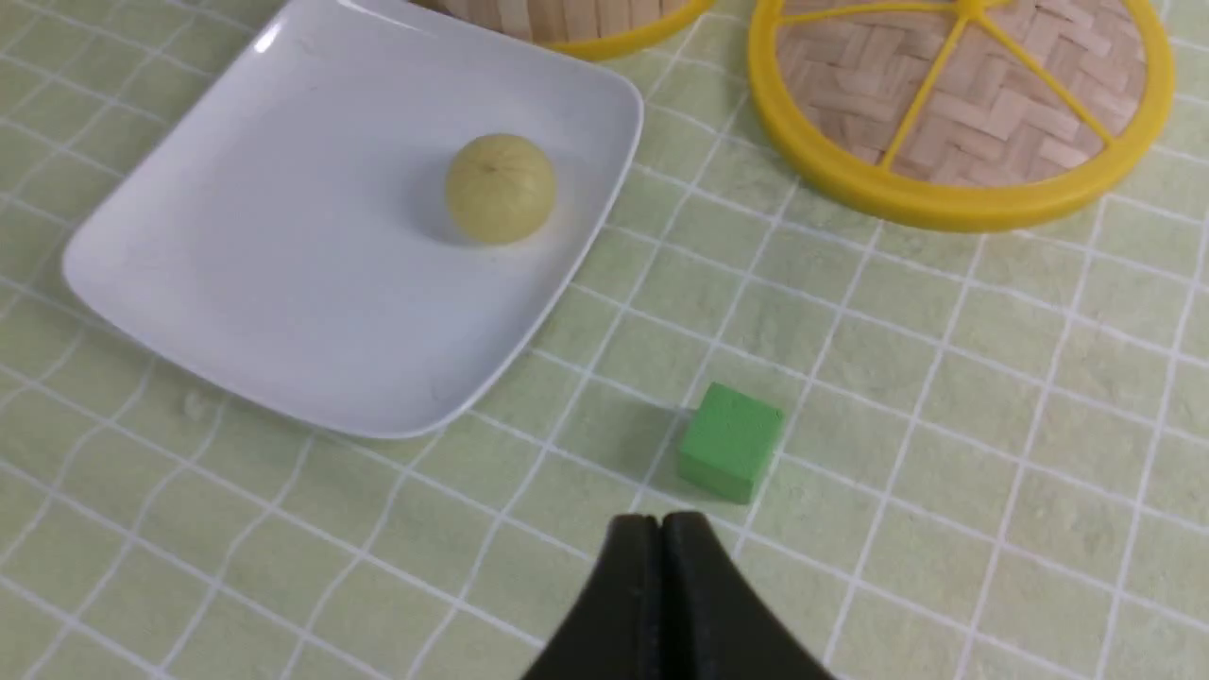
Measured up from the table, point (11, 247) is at 0.0 centimetres.
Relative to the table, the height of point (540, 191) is 2.8 centimetres.
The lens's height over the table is 35.5 centimetres.
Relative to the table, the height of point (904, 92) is 2.7 centimetres.
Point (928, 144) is 2.1 centimetres above the table.
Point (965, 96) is 2.9 centimetres above the table.
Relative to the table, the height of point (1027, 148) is 2.1 centimetres.
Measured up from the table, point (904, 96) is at 2.6 centimetres.
